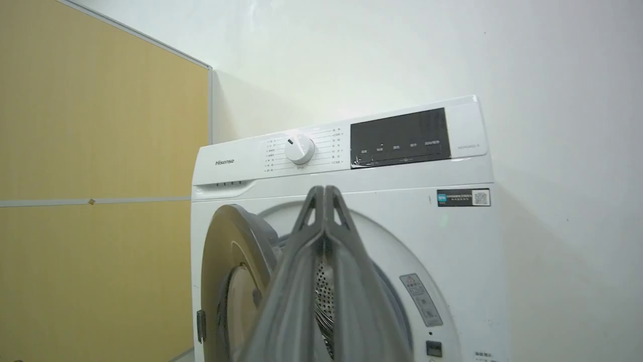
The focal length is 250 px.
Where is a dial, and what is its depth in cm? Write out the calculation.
Pixel: (299, 149)
Edges: (293, 162), (305, 136)
Size in pixels = sqrt((305 - 293)**2 + (162 - 136)**2) = 29 px
True size ~ 5.3 cm
Depth = focal length * true size / size in pixels = 250 * 5.3 / 29 = 45.7 cm
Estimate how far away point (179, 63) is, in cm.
108.1
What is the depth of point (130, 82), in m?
0.91
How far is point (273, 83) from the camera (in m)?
1.04
